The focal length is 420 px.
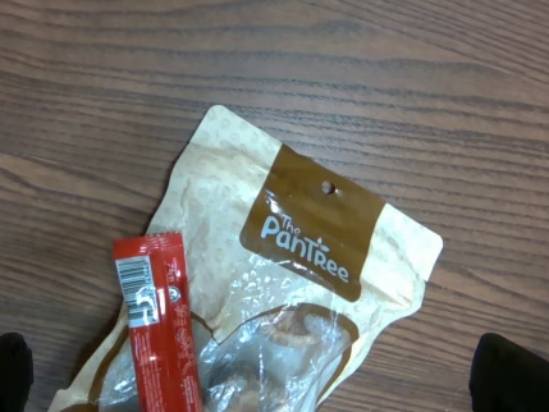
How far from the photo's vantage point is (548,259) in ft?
0.89

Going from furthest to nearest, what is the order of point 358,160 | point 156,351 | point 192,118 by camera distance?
point 358,160 → point 192,118 → point 156,351

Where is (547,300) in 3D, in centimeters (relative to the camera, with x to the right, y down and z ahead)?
(17.0, 5.9, 27.1)

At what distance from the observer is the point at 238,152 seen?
22.0 centimetres

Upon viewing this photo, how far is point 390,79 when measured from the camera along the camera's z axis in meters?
0.24

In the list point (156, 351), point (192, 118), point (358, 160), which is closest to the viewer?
point (156, 351)

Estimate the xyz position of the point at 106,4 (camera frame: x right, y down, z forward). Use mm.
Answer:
(-87, -105, 211)

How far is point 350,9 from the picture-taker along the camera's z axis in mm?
239

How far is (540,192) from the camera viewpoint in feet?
0.88

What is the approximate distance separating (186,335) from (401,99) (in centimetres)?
17.7

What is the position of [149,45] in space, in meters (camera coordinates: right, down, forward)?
(-0.066, -0.085, 0.216)

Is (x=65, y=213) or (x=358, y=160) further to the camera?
(x=358, y=160)

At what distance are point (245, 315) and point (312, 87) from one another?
0.425ft

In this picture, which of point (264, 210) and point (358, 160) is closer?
point (264, 210)

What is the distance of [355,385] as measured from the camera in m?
0.24

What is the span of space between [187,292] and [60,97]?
11.9 cm

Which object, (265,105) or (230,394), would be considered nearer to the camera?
(230,394)

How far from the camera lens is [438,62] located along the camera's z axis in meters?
0.25

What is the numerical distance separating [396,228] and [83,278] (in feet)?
0.57

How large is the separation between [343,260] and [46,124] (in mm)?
169

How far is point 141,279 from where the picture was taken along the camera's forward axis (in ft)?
0.64

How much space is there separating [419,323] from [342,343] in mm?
63

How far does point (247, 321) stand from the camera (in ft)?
0.68
